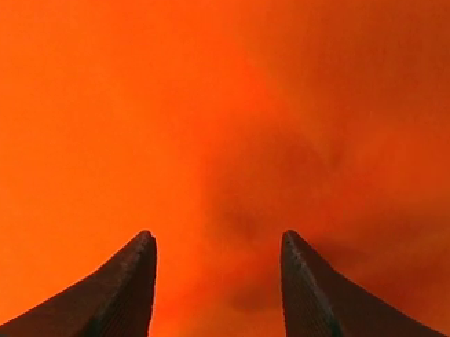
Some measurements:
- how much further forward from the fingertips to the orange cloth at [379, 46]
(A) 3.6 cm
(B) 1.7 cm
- A
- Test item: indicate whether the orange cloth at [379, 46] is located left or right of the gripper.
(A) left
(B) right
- B
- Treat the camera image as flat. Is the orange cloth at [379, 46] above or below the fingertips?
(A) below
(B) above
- B
